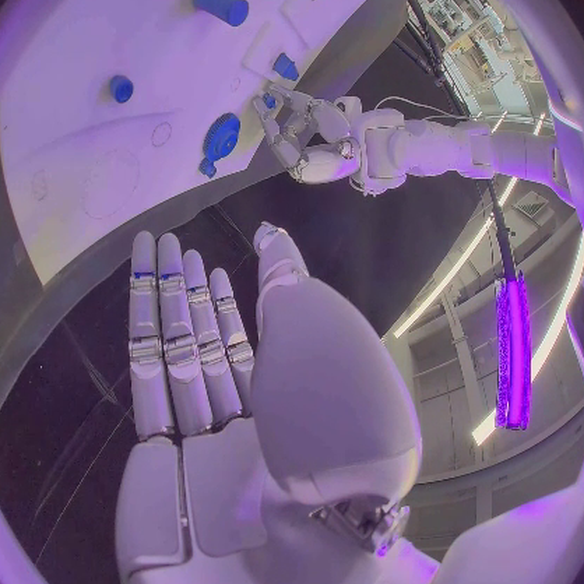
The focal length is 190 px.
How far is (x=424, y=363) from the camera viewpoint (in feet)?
7.554

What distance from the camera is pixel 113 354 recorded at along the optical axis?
53.2 cm

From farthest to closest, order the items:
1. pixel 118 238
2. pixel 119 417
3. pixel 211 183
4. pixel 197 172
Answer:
pixel 119 417 > pixel 211 183 > pixel 197 172 > pixel 118 238

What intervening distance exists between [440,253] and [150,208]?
1.256m

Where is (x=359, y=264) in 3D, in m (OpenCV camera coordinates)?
(0.353, -0.115, 0.951)

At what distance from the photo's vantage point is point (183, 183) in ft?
0.753

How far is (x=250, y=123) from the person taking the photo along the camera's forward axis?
26.2 centimetres

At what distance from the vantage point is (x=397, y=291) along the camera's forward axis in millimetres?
1000

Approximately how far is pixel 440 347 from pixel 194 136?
3056 mm

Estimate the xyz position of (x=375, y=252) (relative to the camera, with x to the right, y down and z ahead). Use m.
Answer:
(0.430, -0.166, 0.923)

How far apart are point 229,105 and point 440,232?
3.655 feet

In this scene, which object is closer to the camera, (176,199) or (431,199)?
(176,199)

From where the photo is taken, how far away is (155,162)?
156 mm

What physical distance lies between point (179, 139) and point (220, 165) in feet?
0.412

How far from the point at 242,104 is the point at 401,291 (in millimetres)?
1074

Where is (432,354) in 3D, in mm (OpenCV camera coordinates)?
(2026, 687, 2240)

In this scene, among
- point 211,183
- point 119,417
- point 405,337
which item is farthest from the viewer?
point 405,337

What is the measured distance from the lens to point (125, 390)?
1.823 feet

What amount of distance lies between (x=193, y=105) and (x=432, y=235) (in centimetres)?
113.1

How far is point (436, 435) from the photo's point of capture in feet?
5.515

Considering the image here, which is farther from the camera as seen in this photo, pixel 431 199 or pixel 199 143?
pixel 431 199

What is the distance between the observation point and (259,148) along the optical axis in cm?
36.5
